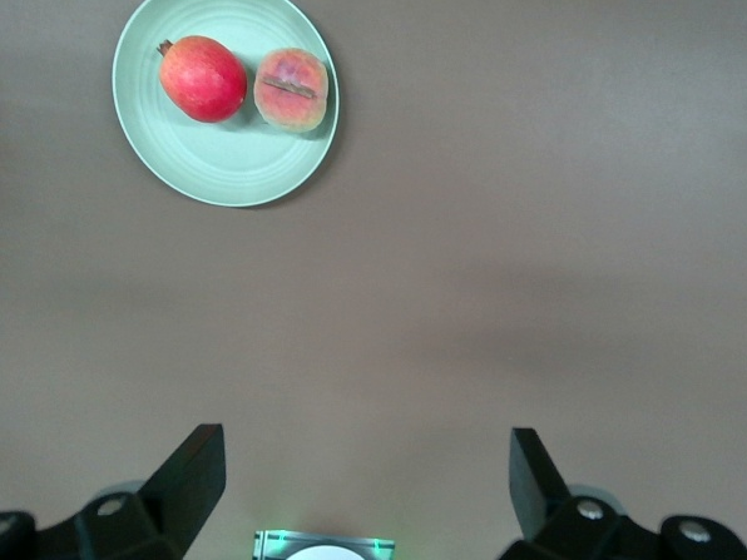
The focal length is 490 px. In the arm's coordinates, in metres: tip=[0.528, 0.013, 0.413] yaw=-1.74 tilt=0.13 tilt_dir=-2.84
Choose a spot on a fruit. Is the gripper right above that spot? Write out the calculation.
Fruit: at (202, 77)
Going straight down, the gripper lands at: (369, 230)
Gap right in the image ≈ -0.149 m
Gap up in the image ≈ 0.161 m
Image right, in the arm's axes = (cos(yaw), sin(yaw)) = (cos(-1.74), sin(-1.74)) = (-0.168, -0.986)
Image up, in the arm's axes = (-sin(yaw), cos(yaw)) = (0.986, -0.168)
Move = gap right · image right + gap up · image up = -0.149 · (-0.168, -0.986) + 0.161 · (0.986, -0.168) = (0.184, 0.120) m
Target = tip + move = (0.528, 0.013) + (0.184, 0.120) = (0.712, 0.133) m
Distance to move = √(0.184² + 0.120²) = 0.220 m
Lined up (within 0.02 m)? 0.220 ≥ 0.02, so no
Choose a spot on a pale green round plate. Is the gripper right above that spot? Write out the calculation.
Pale green round plate: at (238, 162)
Going straight down, the gripper lands at: (369, 230)
Gap right in the image ≈ -0.142 m
Gap up in the image ≈ 0.081 m
Image right, in the arm's axes = (cos(yaw), sin(yaw)) = (cos(-1.74), sin(-1.74)) = (-0.168, -0.986)
Image up, in the arm's axes = (-sin(yaw), cos(yaw)) = (0.986, -0.168)
Move = gap right · image right + gap up · image up = -0.142 · (-0.168, -0.986) + 0.081 · (0.986, -0.168) = (0.104, 0.126) m
Target = tip + move = (0.528, 0.013) + (0.104, 0.126) = (0.632, 0.139) m
Distance to move = √(0.104² + 0.126²) = 0.163 m
Lined up (within 0.02 m)? 0.163 ≥ 0.02, so no
